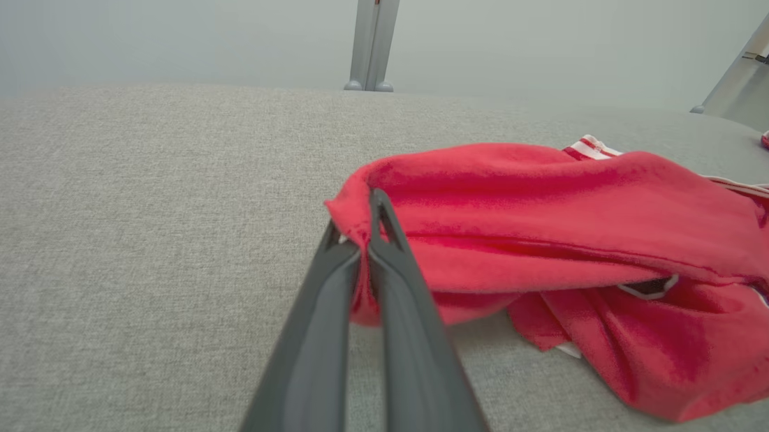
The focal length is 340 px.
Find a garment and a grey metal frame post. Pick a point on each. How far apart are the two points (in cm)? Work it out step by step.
Garment: pixel (543, 226), depth ≈ 14.2 cm
Grey metal frame post: pixel (375, 15), depth ≈ 64.6 cm
Offset across the image ≈ 33.5 cm
Depth offset = 64.6 - 14.2 = 50.4 cm
Total distance = sqrt(offset across the image^2 + depth offset^2) = sqrt(33.5^2 + 50.4^2) = 60.5 cm
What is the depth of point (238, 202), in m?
0.22
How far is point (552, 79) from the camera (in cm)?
79.0
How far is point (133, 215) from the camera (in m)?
0.20
